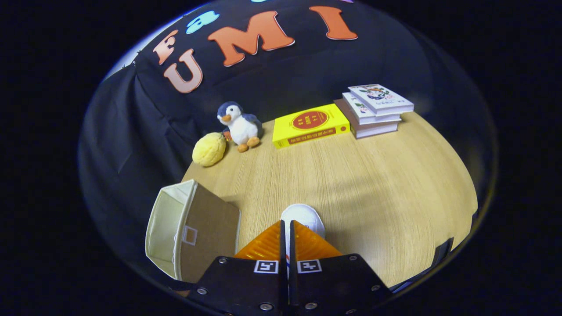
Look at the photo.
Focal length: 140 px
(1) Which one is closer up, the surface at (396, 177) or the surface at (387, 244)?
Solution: The surface at (387, 244), I think.
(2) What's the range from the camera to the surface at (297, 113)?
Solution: Looks like 57.6 cm.
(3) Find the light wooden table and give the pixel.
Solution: (373, 184)
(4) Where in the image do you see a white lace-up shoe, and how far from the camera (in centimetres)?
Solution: I can't see the white lace-up shoe here.
